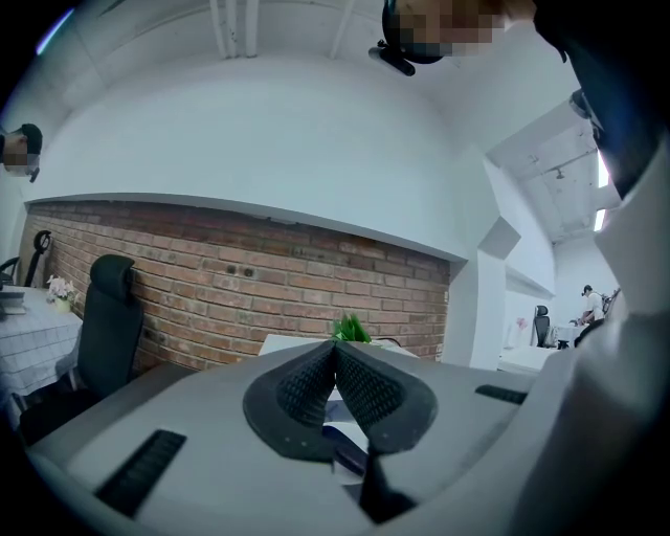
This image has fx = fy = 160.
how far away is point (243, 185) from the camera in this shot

47.0 cm

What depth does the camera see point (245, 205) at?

48.8 cm

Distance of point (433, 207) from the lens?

69.2 cm

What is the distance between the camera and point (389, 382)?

6.1 cm

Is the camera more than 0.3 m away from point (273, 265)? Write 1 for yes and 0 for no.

1

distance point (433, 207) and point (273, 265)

79.8 cm

